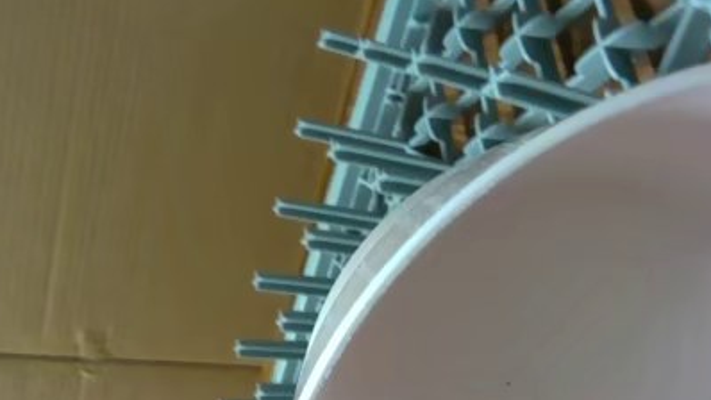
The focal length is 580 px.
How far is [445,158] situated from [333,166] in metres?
0.191

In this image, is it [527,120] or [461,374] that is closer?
[461,374]

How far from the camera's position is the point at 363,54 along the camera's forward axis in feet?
1.158

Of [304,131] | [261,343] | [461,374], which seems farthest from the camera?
[261,343]

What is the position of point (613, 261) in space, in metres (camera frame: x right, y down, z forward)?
(0.052, 0.013, 0.126)

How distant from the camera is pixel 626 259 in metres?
0.126

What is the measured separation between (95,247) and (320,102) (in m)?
0.231

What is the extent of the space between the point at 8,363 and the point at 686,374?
50.2 cm

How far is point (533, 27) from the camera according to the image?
30.5 centimetres

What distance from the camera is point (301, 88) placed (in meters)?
0.507

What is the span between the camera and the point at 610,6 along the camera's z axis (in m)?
0.274

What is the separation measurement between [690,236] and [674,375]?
0.032 m

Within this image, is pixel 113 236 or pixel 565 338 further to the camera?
pixel 113 236

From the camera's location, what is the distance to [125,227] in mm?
472

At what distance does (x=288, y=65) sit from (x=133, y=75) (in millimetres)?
129

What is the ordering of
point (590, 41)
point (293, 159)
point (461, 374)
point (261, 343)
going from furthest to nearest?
point (293, 159)
point (261, 343)
point (590, 41)
point (461, 374)

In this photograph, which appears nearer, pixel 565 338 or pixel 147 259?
pixel 565 338

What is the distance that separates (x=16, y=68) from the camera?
1.330 ft

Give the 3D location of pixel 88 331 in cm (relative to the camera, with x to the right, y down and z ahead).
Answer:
(-23.6, 11.6, 47.9)

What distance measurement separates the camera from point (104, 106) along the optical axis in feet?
1.442

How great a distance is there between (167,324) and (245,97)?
0.217 meters

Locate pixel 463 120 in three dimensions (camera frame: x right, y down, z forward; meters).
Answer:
(0.061, -0.046, 0.357)

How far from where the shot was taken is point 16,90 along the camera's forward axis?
16.08 inches
